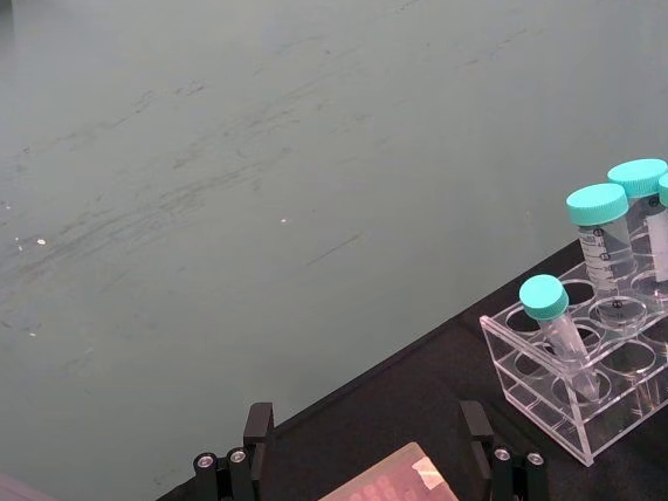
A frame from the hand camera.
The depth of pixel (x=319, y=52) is 70.0 cm.
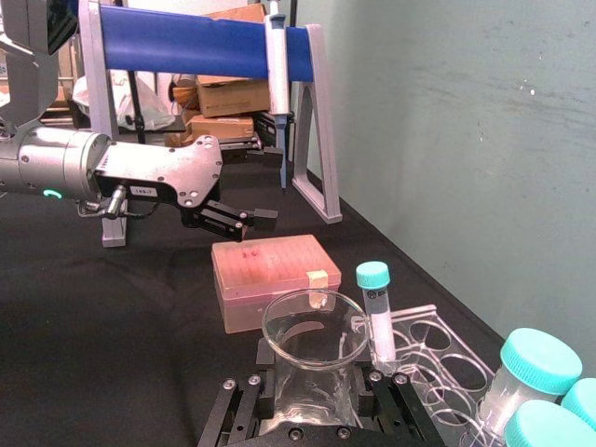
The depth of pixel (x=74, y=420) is 26.0 cm.
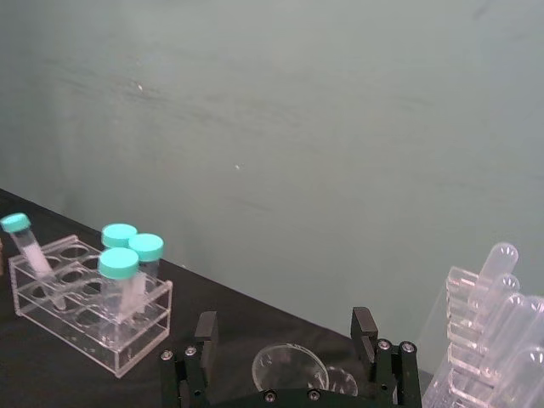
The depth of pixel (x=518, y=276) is 66.7 cm.
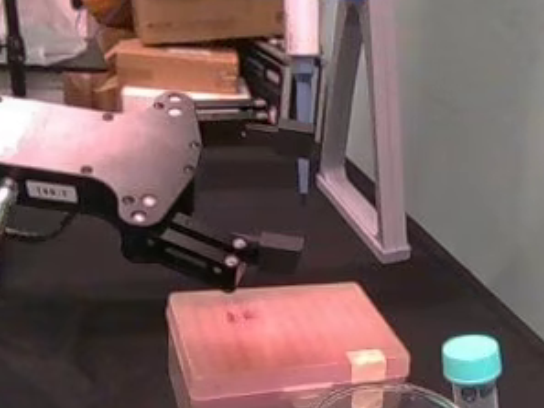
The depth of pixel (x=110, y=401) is 40.3 cm.
